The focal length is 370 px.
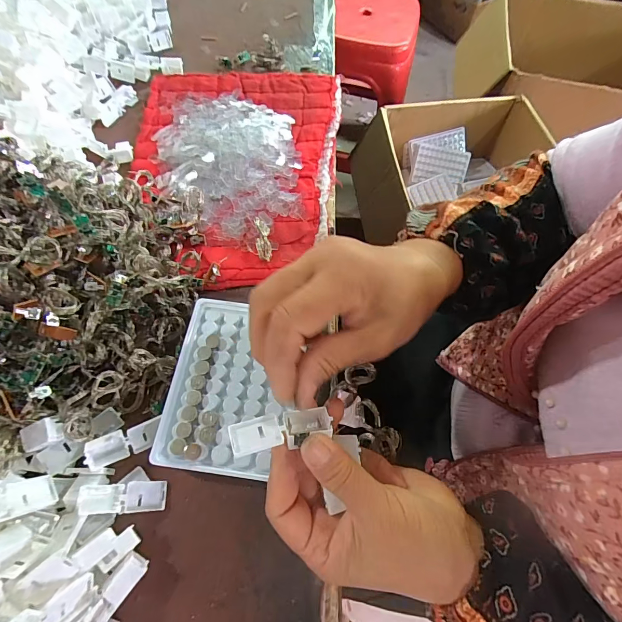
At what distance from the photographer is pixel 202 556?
0.26m

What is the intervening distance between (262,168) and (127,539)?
34.7 centimetres

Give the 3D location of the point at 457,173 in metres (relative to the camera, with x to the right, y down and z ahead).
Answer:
(0.348, -0.326, 0.867)

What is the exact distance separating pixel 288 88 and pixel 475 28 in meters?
0.89

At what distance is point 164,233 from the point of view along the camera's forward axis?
34.5cm

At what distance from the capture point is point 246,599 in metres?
0.25

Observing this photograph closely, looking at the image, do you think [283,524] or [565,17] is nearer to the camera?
[283,524]

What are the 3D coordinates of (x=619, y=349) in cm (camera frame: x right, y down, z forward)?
(16.6, 2.1, 19.7)

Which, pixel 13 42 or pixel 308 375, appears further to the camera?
pixel 13 42

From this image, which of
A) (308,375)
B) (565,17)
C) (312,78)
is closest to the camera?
(308,375)

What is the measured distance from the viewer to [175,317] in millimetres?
320

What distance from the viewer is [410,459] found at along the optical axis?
0.38 metres

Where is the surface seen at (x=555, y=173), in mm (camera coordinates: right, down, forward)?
(195, -110, 291)

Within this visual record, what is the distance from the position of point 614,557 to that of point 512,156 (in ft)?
3.14

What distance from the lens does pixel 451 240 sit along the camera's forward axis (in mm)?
238

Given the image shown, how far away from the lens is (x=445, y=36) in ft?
5.48

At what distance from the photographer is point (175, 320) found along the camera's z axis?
0.32 meters

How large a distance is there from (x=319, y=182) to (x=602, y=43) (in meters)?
1.21

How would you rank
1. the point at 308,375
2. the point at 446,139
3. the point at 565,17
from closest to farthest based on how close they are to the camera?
the point at 308,375 → the point at 446,139 → the point at 565,17

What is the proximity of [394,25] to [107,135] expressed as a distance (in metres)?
0.89

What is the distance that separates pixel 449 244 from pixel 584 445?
0.479ft

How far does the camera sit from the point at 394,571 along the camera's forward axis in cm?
19.1

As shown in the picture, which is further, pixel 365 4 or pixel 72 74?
pixel 365 4
